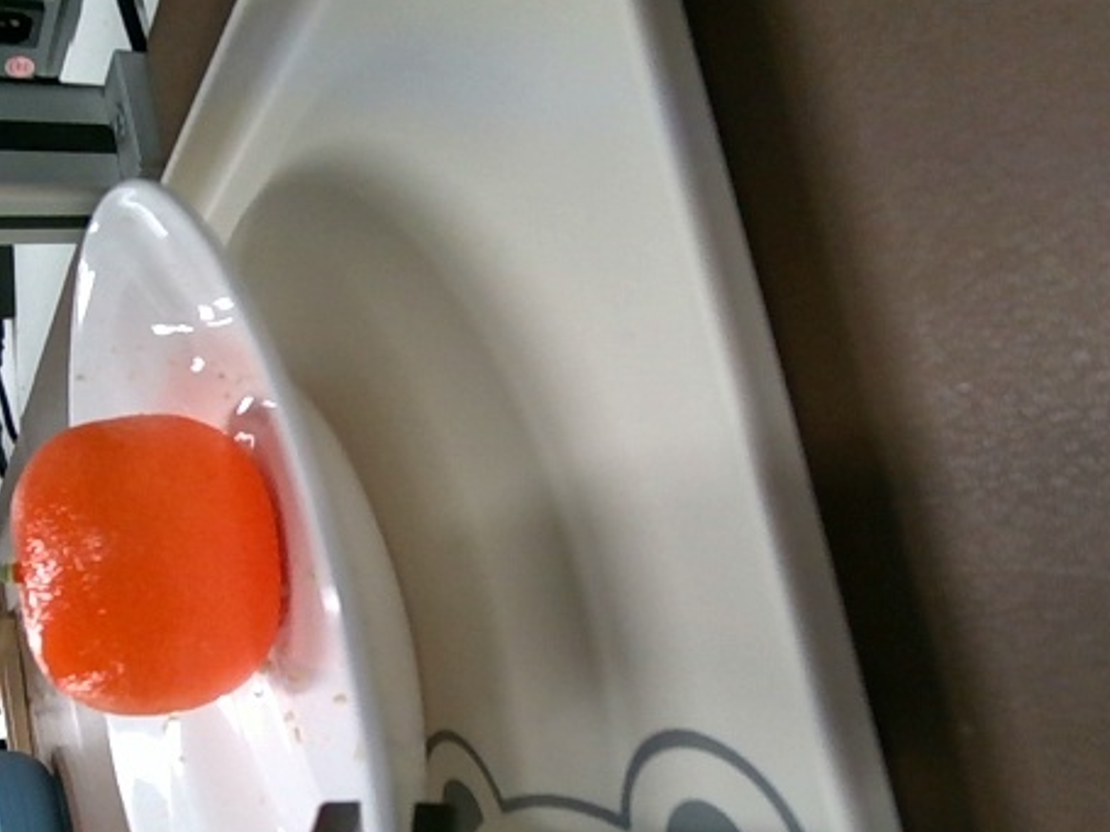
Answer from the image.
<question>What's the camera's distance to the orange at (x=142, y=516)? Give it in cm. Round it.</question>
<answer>About 19 cm.</answer>
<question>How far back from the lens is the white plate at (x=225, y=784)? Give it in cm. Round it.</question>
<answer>Somewhere near 27 cm.</answer>
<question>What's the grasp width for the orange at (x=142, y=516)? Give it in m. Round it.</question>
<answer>Around 0.05 m across.</answer>
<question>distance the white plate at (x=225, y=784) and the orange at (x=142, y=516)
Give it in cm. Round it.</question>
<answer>That's roughly 11 cm.</answer>
